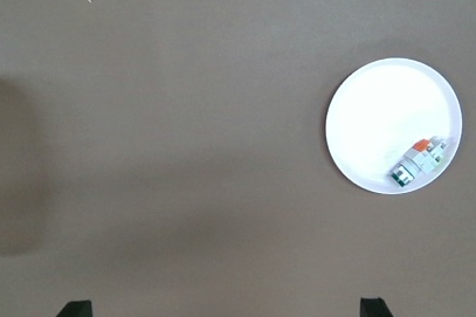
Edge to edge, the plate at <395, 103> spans 18.4 cm.
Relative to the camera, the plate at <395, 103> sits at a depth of 61.4 cm.
